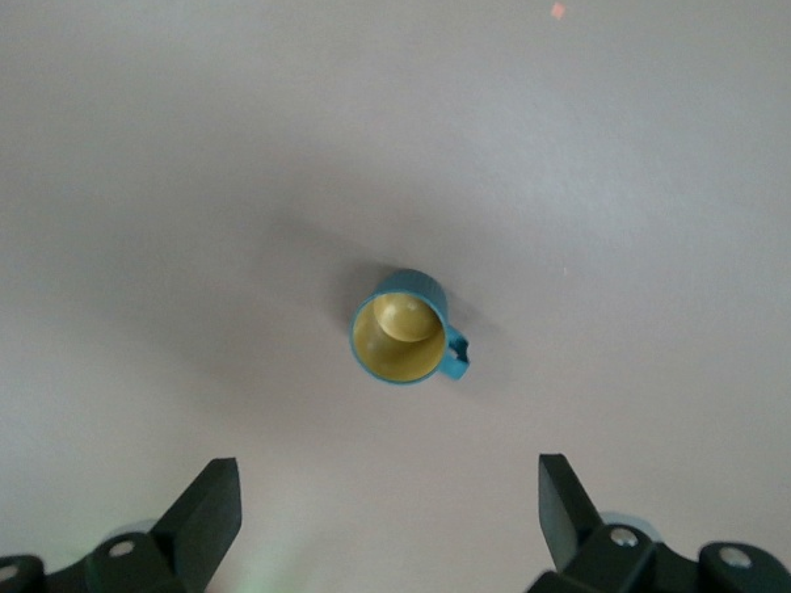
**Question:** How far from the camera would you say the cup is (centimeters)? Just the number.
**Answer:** 50.1

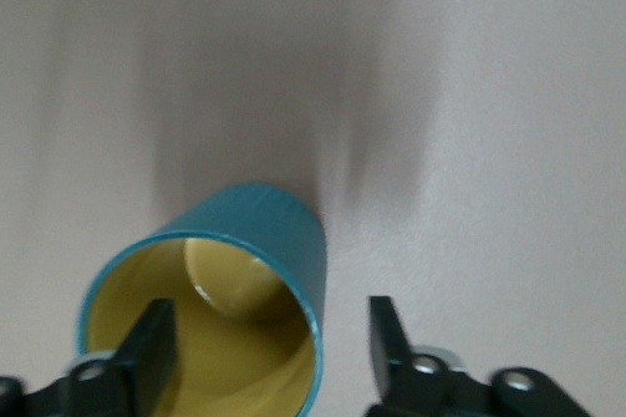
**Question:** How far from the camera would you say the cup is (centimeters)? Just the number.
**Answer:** 23.7

